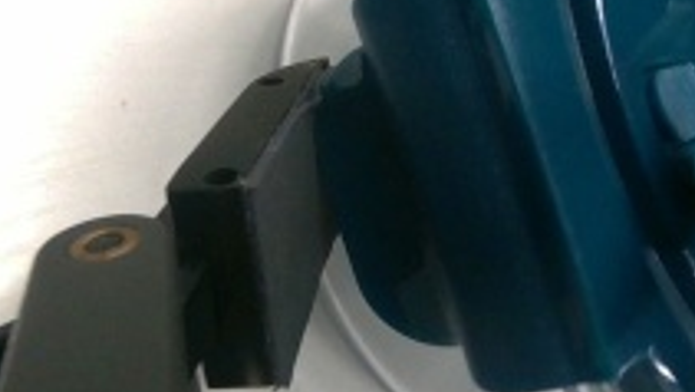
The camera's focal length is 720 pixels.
What is the depth value of point (74, 308)? I need it in cm. Tell me briefly.
The depth is 6.9 cm.
Tell me the distance from the viewpoint to point (215, 225). I need it in cm. Tell me briefly.
About 8.0 cm from the camera.
Point (113, 235): less than 10 cm from camera? (Y/N)
Y
Say how far point (265, 334) is from point (74, 308). I need it in cm. Tell me briefly.
2.1 cm or so.
depth from camera for point (182, 209)
I need it in cm. Tell me briefly.
Point (182, 209) sits about 8.0 cm away.
Is point (265, 334) more than 5 cm from where the picture was taken? (Y/N)
Y
Say the depth of point (41, 331). I need it in cm. Tell me briefly.
Approximately 6.7 cm.
